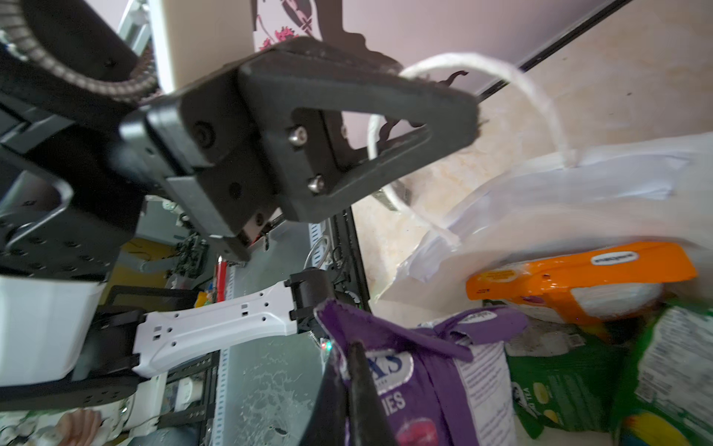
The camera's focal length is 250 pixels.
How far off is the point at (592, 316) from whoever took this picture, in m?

Its depth is about 0.227 meters.

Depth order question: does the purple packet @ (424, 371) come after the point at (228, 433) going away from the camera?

no

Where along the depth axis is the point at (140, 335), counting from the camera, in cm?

Depth: 31.5 centimeters.

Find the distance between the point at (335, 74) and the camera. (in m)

About 0.084 meters from the camera.

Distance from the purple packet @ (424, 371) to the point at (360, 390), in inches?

My estimate is 1.8 inches.

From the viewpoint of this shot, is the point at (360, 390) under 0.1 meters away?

yes

